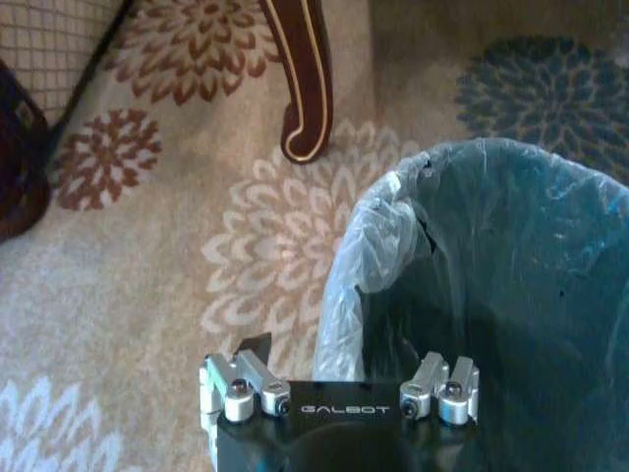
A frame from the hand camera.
Of the two, the spot at pixel (613, 46) and the spot at pixel (131, 320), the one nearest the camera is the spot at pixel (131, 320).
Measured from the camera, the spot at pixel (114, 95) is 716 millimetres away.
As the crow flies, the spot at pixel (114, 95) to the spot at pixel (299, 108) is 465 millimetres.
Taking depth into account, the spot at pixel (75, 378) and the spot at pixel (345, 188) are 447 millimetres apart.
Of the spot at pixel (75, 378) and the spot at pixel (410, 75), the one sitting further away is the spot at pixel (410, 75).
The camera sees the spot at pixel (345, 188) at a depth of 543 millimetres.
